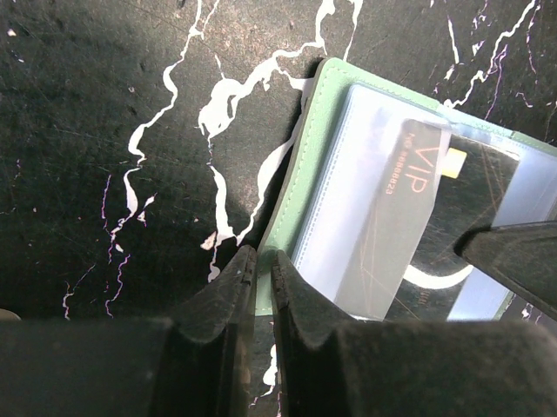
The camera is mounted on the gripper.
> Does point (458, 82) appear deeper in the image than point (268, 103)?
Yes
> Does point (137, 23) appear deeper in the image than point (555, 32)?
No
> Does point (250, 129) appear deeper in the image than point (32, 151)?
Yes
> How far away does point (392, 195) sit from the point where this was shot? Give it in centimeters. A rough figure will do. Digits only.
16
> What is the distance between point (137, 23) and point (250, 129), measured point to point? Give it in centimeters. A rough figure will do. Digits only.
5
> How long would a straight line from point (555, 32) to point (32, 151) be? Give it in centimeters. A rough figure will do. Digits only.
21
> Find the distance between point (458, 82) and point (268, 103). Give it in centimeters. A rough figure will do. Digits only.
8
